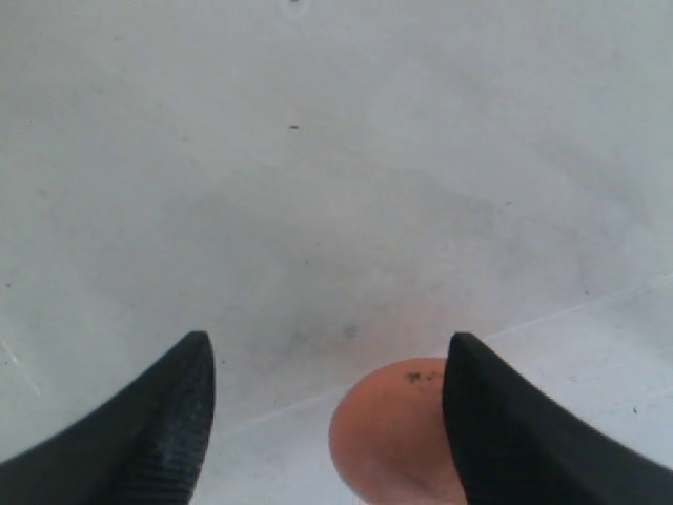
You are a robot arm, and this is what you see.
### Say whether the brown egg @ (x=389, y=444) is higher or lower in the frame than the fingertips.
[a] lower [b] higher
a

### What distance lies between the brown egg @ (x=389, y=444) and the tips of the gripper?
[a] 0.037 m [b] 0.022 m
b

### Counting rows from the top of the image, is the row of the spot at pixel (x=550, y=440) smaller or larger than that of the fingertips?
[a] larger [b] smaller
a

